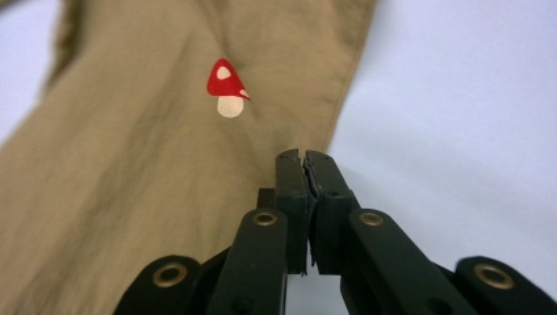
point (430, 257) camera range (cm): 12.3
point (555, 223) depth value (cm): 13.5
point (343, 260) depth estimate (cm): 7.7
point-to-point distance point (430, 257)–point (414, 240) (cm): 0.9
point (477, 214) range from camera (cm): 13.2
